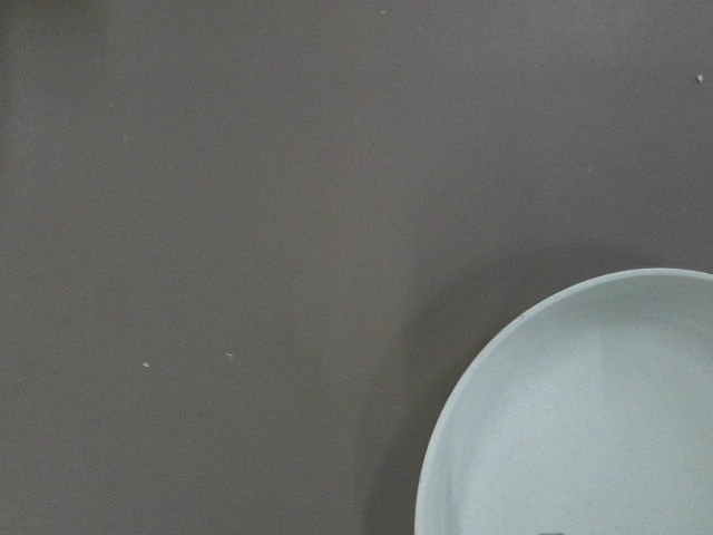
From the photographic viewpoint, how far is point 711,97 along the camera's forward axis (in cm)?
25.0

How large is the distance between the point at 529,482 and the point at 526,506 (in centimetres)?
1.0

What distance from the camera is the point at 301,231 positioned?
234 mm

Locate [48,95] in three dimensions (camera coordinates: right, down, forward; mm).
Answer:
(-140, -80, 234)

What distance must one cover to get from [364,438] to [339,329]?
4.9 centimetres

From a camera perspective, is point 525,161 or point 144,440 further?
point 525,161

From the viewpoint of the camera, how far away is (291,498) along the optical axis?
22.2cm

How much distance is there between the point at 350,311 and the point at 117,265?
0.343ft

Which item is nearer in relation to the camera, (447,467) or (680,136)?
(447,467)

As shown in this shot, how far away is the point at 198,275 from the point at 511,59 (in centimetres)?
17.8

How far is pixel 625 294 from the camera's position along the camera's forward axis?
21.5cm

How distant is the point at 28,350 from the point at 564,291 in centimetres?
22.7

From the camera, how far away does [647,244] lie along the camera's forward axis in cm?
24.1

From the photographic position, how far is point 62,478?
0.218 metres

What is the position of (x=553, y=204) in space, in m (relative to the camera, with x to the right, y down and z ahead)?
(0.091, -0.031, 0.241)

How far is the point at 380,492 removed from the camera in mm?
224

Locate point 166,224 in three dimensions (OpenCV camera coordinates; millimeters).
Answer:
(-85, -20, 231)

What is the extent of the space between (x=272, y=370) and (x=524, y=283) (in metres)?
0.120

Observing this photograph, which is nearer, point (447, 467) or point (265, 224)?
point (447, 467)

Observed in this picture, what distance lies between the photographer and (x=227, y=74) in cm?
23.9

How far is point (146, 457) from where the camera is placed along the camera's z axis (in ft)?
0.724
